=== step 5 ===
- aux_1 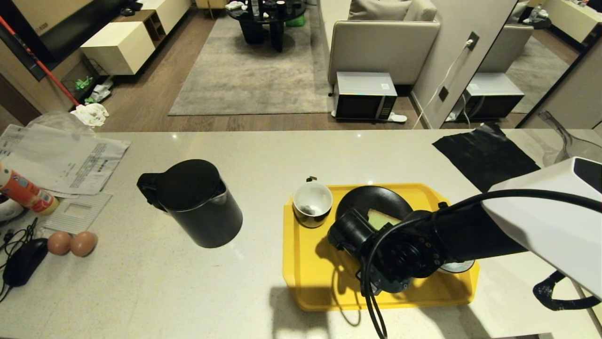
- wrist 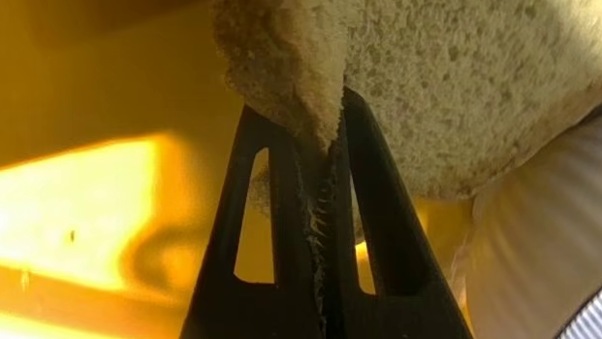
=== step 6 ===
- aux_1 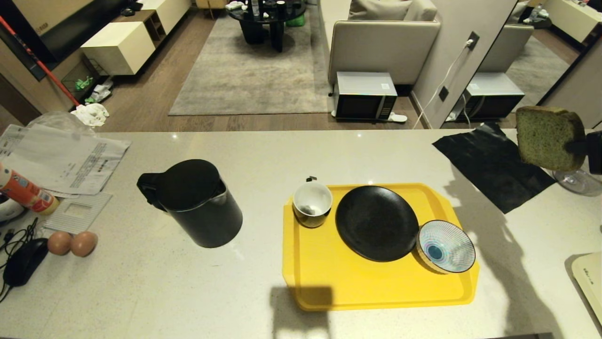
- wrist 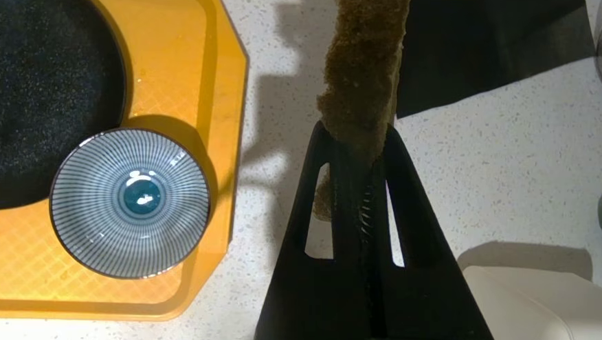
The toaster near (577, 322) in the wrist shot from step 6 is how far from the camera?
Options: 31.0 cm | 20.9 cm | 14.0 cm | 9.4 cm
31.0 cm
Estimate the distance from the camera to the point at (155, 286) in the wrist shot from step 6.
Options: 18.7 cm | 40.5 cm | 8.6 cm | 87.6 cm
40.5 cm
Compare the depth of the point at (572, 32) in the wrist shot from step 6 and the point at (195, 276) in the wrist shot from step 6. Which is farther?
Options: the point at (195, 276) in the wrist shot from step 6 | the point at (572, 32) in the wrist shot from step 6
the point at (572, 32) in the wrist shot from step 6
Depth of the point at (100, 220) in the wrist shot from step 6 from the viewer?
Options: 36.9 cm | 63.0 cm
36.9 cm
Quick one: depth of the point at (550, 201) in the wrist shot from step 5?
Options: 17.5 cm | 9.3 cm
17.5 cm
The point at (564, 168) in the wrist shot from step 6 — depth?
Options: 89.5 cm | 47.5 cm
47.5 cm
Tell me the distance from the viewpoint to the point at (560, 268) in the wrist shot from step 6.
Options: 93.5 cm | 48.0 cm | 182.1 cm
48.0 cm
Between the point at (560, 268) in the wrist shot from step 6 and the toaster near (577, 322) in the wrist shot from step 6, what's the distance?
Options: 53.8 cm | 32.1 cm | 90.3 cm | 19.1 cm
19.1 cm
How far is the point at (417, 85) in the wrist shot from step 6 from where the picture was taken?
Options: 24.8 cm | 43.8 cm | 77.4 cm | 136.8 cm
43.8 cm
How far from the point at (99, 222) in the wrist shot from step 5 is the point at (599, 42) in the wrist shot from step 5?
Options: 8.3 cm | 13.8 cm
13.8 cm
